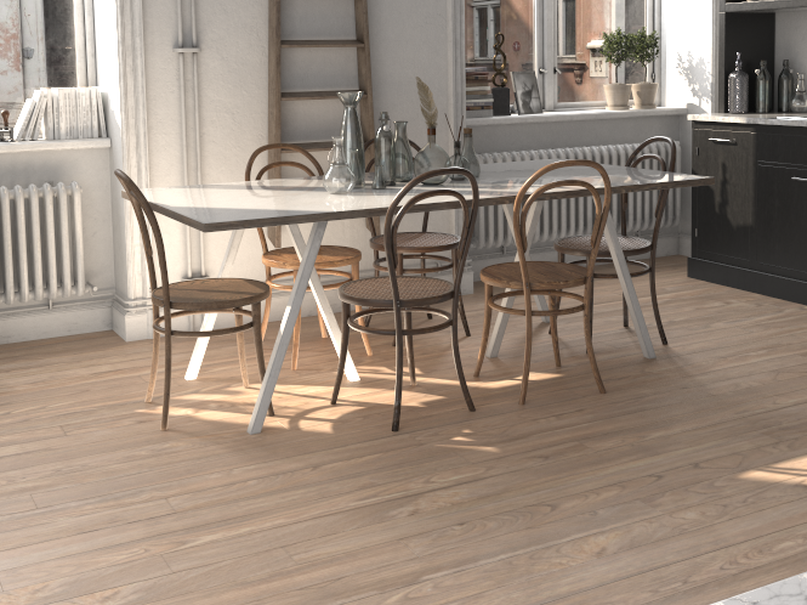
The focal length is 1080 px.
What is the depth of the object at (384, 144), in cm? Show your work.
Endpoints: (384, 111), (384, 186)
Physical span ≈ 30.9 cm
Span in the image = 186 − 111 = 75 px
Distance from the camera = focal length × physical span ÷ span in the image = 1080 × 30.9 ÷ 75 = 445.0 cm
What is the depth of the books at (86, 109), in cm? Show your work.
Endpoints: (84, 87), (87, 138)
Physical span ≈ 24.8 cm
Span in the image = √((87 − 84)² + (138 − 87)²) = 51 px
Distance from the camera = focal length × physical span ÷ span in the image = 1080 × 24.8 ÷ 51 = 525.2 cm
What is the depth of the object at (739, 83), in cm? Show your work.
Endpoints: (738, 52), (738, 114)
Physical span ≈ 35.7 cm
Span in the image = 114 − 52 = 62 px
Distance from the camera = focal length × physical span ÷ span in the image = 1080 × 35.7 ÷ 62 = 621.9 cm
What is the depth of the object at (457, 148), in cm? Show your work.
Endpoints: (446, 113), (450, 180)
Physical span ≈ 28.4 cm
Span in the image = √((450 − 446)² + (180 − 113)²) = 67 px
Distance from the camera = focal length × physical span ÷ span in the image = 1080 × 28.4 ÷ 67 = 457.8 cm
